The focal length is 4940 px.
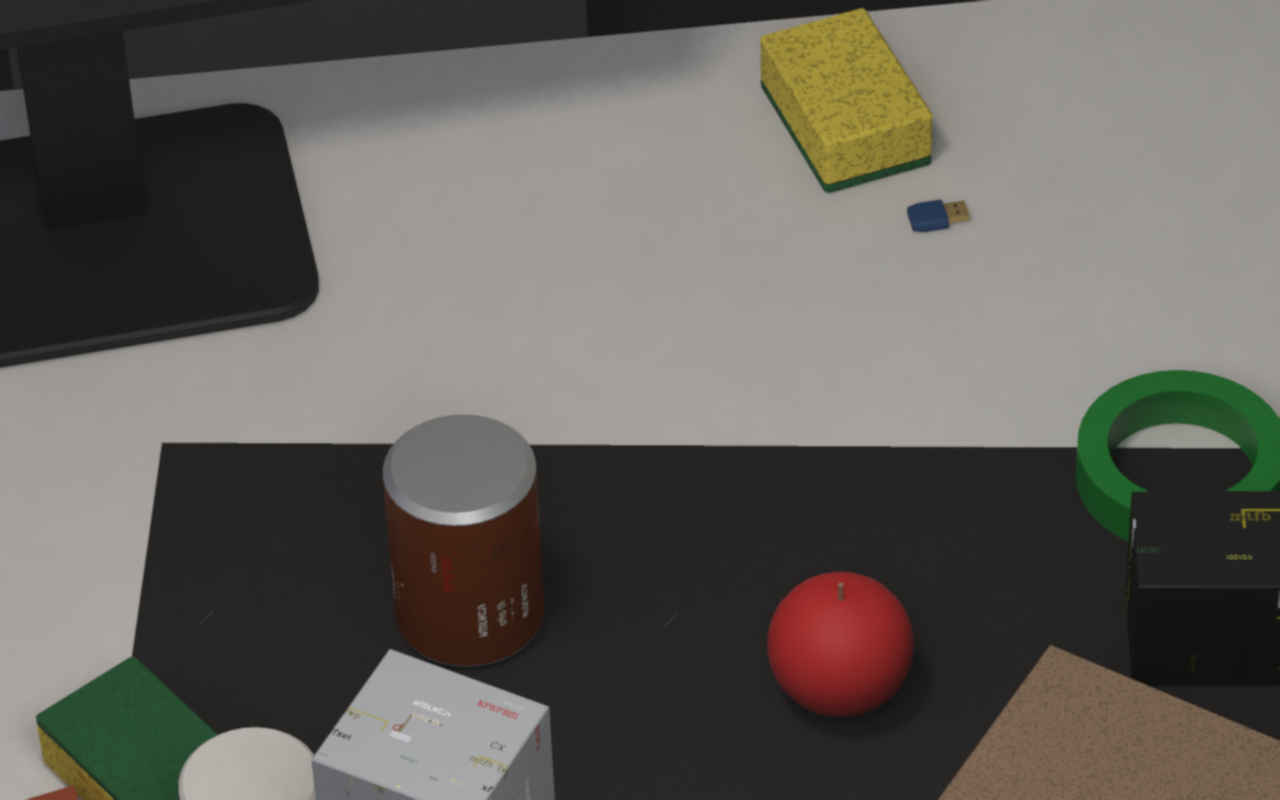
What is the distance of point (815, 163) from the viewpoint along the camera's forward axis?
267.2 cm

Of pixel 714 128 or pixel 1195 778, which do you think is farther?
pixel 714 128

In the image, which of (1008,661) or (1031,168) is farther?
(1031,168)

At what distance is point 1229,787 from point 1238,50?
58.3 centimetres

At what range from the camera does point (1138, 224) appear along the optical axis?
8.689 ft

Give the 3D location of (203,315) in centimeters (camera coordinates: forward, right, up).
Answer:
(260.4, -23.0, 4.5)

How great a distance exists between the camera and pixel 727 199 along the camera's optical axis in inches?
105.14

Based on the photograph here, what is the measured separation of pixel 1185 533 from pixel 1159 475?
130 mm

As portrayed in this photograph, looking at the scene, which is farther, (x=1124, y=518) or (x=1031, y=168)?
(x=1031, y=168)

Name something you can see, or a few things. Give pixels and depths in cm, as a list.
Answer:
- sponge (846, 100): 266.8 cm
- can (464, 539): 236.7 cm

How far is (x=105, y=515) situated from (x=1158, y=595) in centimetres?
54.3

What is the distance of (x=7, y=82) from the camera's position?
13.026 ft

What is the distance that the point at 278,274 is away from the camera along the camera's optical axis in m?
2.624

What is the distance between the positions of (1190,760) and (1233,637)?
97 millimetres

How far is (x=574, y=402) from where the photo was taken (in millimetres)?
2565

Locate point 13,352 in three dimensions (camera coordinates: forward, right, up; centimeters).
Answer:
(258.8, -32.8, 2.5)

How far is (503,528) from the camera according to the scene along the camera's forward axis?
237.1cm

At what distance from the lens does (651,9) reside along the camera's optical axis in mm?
4012
